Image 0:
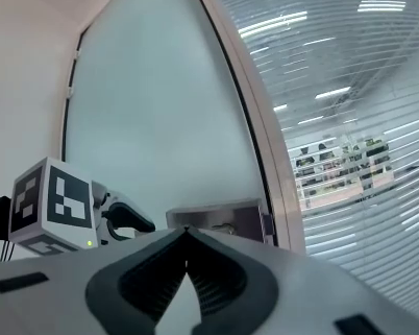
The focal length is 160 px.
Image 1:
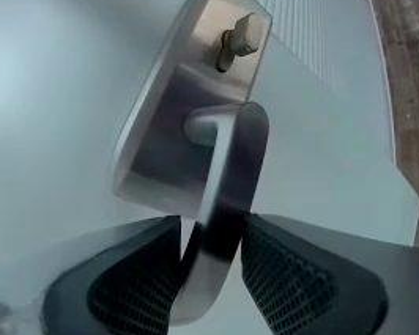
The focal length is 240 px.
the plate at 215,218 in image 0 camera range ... 24.8 centimetres.
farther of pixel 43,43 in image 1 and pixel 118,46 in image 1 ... Pixel 118,46 in image 1.
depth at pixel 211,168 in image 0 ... 37.3 centimetres.
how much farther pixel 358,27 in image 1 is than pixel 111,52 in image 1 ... 54.1 centimetres.
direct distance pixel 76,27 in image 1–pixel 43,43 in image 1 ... 3.7 centimetres.
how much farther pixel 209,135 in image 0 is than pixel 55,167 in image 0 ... 26.9 centimetres.
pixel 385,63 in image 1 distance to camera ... 93.9 centimetres.
